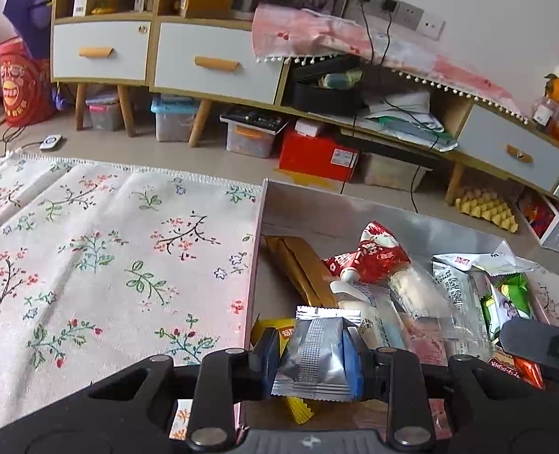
Work out which of the surface at column 292, row 310 and the surface at column 249, row 72 is closer to the camera.
Answer: The surface at column 292, row 310
Work out which of the surface at column 203, row 391 and the surface at column 323, row 170 is closer to the camera.
Answer: The surface at column 203, row 391
Work out which of the surface at column 413, row 135 and the surface at column 45, row 354 is closer to the camera.
Answer: The surface at column 45, row 354
Quick one: depth of the surface at column 252, row 85?
Answer: About 898 mm
distance from the surface at column 323, row 170 to the surface at column 413, row 135?
Answer: About 288 mm
